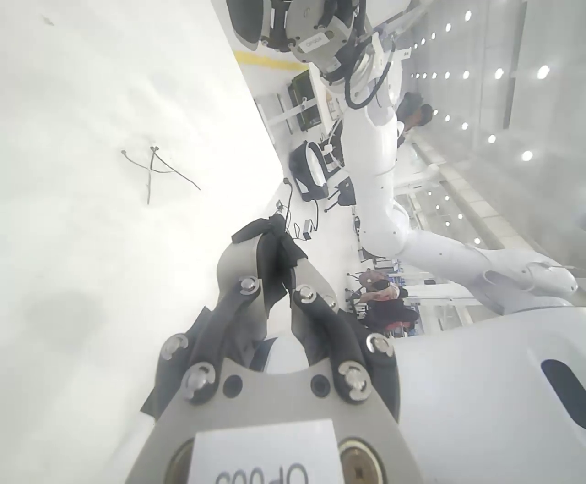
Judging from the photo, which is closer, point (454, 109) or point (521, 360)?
point (521, 360)

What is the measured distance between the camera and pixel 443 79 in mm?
5149

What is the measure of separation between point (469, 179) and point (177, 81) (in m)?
6.957

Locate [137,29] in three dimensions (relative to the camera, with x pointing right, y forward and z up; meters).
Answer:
(-0.246, 0.347, 0.358)

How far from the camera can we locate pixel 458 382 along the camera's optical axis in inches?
11.55

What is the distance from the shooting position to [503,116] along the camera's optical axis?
4112mm

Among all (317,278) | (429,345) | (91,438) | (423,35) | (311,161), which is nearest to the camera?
(317,278)

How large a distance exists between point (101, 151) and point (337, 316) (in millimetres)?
362

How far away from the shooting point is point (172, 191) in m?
0.360

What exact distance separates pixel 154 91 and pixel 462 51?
7.212m

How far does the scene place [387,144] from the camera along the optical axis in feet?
1.153

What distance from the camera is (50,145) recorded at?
0.233m

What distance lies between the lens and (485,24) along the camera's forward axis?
4.029 metres

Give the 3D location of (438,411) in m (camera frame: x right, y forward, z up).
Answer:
(0.214, 0.278, -0.233)

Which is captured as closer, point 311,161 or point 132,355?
point 132,355

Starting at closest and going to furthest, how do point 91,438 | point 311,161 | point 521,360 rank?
point 91,438, point 521,360, point 311,161

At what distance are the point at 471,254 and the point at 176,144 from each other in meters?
0.646

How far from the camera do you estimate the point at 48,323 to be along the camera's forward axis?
211mm

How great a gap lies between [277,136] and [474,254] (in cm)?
239.7

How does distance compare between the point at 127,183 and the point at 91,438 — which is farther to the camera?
the point at 127,183

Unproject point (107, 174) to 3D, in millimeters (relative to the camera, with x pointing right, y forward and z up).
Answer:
(-237, 278, 89)

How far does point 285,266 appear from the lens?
11.6 cm

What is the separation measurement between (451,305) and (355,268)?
6.508ft
